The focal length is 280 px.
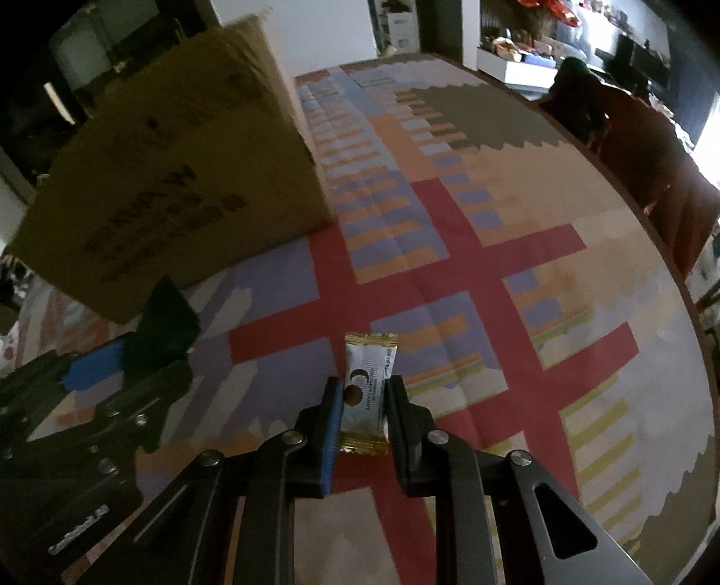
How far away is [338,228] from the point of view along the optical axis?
0.19 metres

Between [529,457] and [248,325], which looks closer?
[529,457]

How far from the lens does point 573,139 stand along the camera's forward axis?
0.20m

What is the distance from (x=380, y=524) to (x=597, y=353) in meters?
0.16

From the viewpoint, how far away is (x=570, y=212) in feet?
0.55

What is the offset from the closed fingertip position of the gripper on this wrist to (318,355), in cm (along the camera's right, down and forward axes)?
(-2.7, -1.1, 2.5)

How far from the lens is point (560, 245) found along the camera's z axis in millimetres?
159

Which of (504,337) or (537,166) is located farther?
(537,166)

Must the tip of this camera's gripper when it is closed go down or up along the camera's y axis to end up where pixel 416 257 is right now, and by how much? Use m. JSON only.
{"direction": "up", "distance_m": 0.070}

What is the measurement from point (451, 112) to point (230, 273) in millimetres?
281

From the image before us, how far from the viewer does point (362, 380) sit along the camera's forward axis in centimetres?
11.9

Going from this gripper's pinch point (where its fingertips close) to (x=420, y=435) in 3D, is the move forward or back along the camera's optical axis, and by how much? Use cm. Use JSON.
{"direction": "back", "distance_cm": 4.9}

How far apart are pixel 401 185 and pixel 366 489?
0.20m

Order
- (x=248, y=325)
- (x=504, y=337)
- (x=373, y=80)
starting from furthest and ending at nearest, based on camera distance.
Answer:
(x=373, y=80) > (x=248, y=325) > (x=504, y=337)

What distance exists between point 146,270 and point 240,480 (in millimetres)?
169

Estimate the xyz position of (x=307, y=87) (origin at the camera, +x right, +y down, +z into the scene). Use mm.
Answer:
(-91, -354, 331)

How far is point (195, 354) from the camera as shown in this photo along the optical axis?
0.546ft

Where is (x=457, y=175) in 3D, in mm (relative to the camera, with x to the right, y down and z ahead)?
(75, -108, 196)

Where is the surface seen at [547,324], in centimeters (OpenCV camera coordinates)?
(11.0, 0.9, 14.0)

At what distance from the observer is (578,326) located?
135mm

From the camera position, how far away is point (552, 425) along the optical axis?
0.384 feet

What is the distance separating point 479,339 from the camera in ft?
0.47

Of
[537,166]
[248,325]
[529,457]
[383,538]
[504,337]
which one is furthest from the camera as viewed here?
[537,166]

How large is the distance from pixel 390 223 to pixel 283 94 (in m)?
0.11

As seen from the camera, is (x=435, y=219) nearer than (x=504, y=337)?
No

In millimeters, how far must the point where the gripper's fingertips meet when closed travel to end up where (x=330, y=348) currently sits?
36

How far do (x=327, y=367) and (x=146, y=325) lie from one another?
0.348 ft
